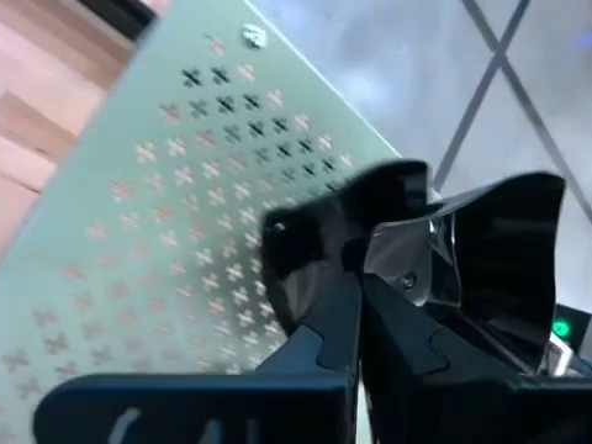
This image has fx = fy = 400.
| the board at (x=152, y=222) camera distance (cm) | 15.2 |
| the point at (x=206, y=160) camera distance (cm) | 15.9 |
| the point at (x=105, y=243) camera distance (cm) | 14.4 |
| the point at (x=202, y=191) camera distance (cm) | 16.0 |
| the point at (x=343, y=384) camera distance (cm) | 3.4 |
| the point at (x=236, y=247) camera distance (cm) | 17.2 |
